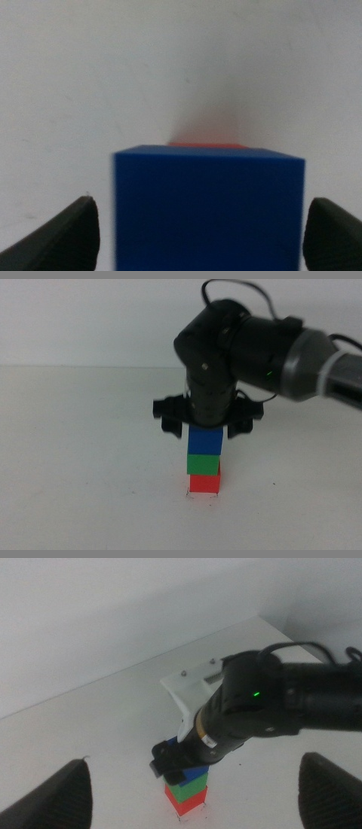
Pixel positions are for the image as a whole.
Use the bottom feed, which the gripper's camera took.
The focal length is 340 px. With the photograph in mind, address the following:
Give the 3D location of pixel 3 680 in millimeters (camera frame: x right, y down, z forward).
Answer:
(-333, -25, 650)

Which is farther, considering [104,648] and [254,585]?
[254,585]

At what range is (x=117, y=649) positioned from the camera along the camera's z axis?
0.754 m

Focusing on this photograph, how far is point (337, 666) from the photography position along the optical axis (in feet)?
0.863

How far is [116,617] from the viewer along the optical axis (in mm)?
695

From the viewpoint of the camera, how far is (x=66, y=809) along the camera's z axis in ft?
0.312

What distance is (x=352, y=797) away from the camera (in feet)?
0.279

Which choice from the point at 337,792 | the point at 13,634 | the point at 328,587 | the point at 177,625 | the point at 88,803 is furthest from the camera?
the point at 328,587

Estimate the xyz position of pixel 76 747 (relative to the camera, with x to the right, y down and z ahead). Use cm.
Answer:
(-20.2, 10.4, 66.1)

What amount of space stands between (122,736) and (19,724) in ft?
0.699

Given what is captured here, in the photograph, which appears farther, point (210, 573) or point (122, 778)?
point (210, 573)

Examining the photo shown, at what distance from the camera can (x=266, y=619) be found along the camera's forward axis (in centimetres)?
98.5

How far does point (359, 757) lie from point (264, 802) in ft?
0.696

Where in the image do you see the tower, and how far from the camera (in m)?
(187, 789), 0.502 m

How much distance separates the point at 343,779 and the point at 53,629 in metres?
0.628

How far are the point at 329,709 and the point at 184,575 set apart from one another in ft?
1.792

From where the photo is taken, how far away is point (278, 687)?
25.9cm

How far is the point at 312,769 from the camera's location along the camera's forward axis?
10.6cm
